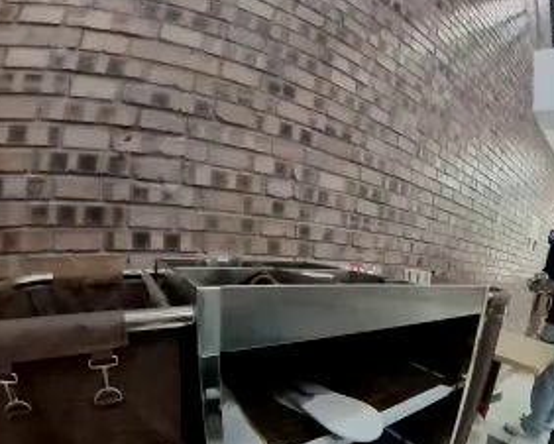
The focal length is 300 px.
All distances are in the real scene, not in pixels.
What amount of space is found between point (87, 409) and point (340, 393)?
557 mm

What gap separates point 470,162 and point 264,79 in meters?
1.225

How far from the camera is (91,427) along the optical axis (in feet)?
0.890

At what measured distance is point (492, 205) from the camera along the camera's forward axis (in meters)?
1.644

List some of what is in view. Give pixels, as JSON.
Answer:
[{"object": "brown fabric cart", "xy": [71, 384]}]

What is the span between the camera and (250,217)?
0.910 m

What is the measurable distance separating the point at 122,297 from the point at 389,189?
1007 mm

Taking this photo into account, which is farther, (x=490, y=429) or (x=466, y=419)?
(x=490, y=429)

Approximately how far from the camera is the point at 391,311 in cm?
46.3

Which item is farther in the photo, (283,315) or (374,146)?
(374,146)

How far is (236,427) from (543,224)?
3274mm

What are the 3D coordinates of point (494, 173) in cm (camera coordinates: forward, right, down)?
(164.0, 133.8, -39.7)

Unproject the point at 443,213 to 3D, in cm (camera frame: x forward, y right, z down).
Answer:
(137.1, 81.5, -8.4)

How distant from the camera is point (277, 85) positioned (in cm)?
94.3

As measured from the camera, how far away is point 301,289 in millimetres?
378

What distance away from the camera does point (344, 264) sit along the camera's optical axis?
42.43 inches

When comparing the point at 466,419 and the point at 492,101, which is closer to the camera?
the point at 466,419

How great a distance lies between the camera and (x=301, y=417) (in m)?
0.511
